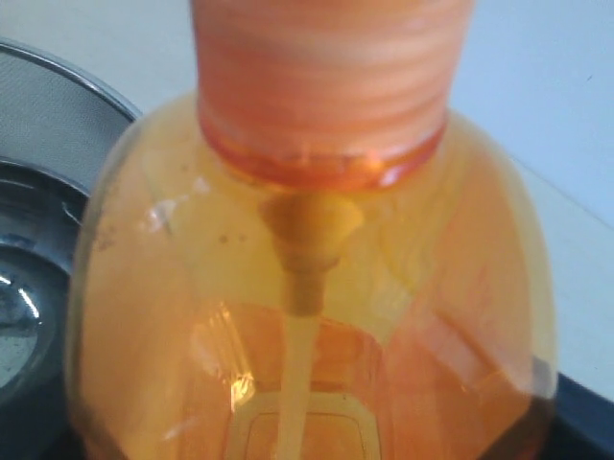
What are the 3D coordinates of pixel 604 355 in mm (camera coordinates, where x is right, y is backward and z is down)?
(247, -394, 121)

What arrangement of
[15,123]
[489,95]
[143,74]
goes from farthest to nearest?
[489,95], [143,74], [15,123]

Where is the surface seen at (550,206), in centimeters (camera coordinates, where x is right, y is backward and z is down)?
(23.6, -46.1, -0.3)

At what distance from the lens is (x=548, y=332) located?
38.1 centimetres

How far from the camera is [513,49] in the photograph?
38.2cm

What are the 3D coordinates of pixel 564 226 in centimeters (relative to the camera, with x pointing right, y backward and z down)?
(24.8, -45.6, 1.6)

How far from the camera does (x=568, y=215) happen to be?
460 millimetres

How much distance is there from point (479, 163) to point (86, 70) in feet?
1.090

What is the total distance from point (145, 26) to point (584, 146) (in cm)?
37.5

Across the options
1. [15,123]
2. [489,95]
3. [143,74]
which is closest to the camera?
[15,123]

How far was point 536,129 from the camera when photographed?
0.419 meters

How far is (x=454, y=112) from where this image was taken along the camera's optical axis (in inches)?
17.38

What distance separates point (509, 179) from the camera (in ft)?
1.464

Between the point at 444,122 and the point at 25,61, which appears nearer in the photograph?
the point at 25,61

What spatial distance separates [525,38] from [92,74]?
0.324 meters

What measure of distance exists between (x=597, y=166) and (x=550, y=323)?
145 millimetres

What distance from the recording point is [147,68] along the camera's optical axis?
0.349 m

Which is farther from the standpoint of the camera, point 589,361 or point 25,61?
point 589,361

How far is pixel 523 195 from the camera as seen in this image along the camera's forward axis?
448mm

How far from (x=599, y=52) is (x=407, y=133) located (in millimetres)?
153

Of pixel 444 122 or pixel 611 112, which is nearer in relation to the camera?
pixel 611 112

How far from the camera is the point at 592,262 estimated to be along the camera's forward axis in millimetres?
448

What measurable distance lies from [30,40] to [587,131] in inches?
16.97
